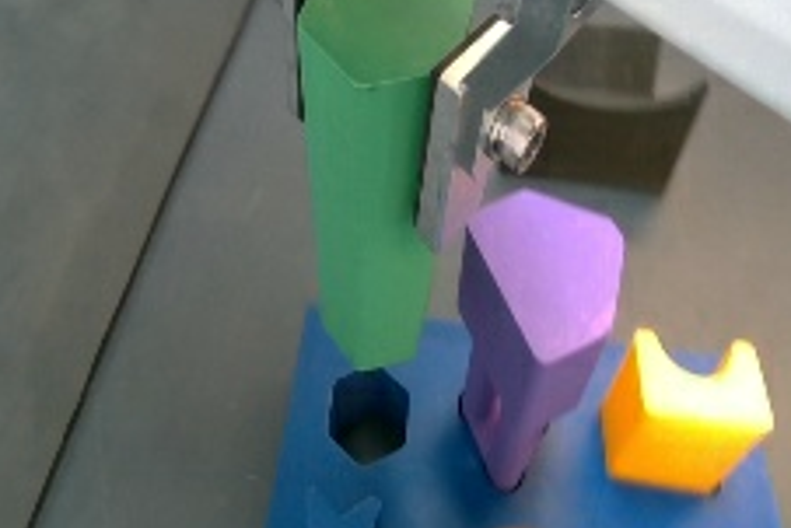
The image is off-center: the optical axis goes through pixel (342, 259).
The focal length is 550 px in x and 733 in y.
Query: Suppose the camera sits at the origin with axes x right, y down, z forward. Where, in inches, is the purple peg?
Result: (2.7, 0.2, 7.5)
